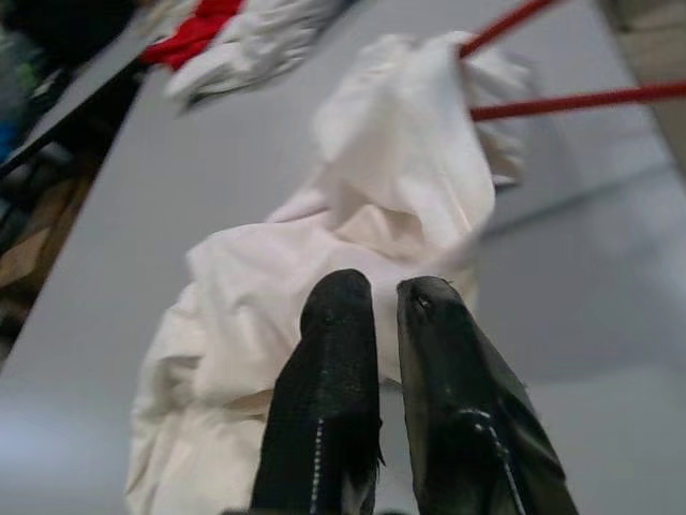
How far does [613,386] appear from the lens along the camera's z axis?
0.187 metres

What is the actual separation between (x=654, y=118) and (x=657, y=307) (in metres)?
0.112

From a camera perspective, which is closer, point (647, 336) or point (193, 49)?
point (647, 336)

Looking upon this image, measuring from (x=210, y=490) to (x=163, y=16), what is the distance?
111.6 cm

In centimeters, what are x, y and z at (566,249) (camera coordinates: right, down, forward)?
(11.5, -0.5, 22.8)

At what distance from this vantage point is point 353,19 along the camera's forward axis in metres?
0.494

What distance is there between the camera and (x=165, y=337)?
11.70 inches

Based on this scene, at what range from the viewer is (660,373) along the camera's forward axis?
0.180 meters

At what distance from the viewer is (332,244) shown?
29.0 cm

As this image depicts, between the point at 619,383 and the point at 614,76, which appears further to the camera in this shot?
the point at 614,76

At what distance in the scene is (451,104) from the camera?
0.627ft

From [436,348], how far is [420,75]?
166 mm

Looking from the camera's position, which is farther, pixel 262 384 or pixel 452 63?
pixel 262 384

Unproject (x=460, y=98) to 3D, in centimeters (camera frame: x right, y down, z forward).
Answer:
(4.9, -7.0, 18.9)

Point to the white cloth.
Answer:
(396, 182)

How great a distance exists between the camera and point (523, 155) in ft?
0.891

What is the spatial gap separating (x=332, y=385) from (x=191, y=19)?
0.950 meters

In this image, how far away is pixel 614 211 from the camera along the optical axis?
0.732 ft
